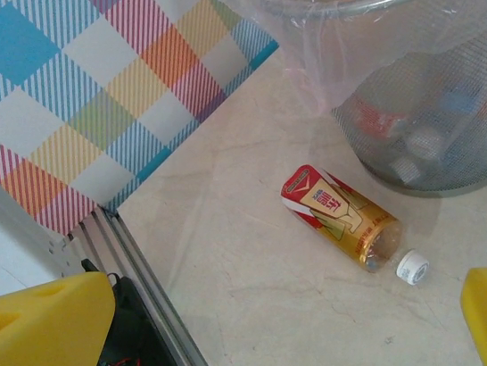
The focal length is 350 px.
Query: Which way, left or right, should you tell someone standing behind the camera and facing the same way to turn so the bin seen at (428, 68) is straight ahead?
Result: Right
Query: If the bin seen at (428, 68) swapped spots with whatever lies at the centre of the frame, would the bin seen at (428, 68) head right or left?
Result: Left
